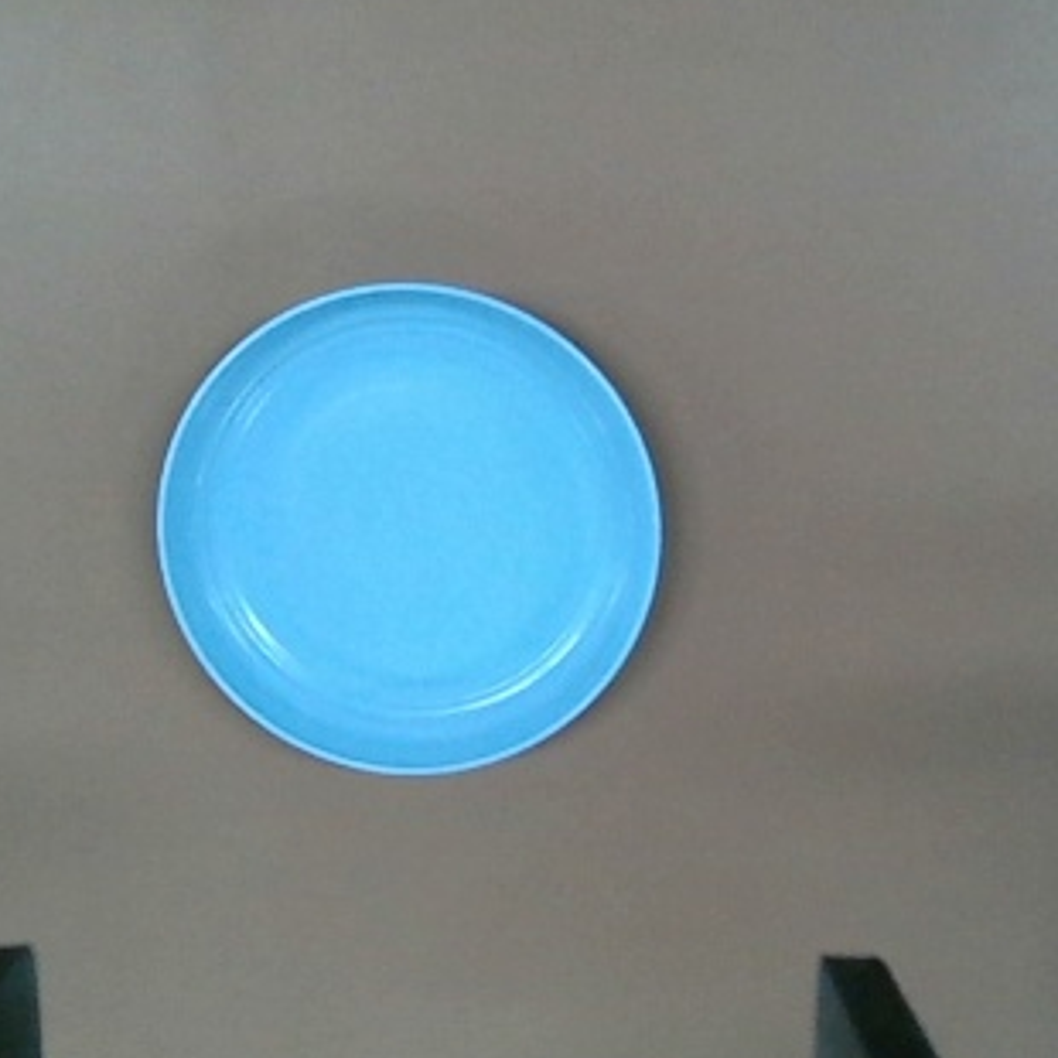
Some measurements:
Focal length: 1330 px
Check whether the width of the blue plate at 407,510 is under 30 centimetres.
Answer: Yep
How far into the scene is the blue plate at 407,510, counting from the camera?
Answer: That's 0.542 metres.
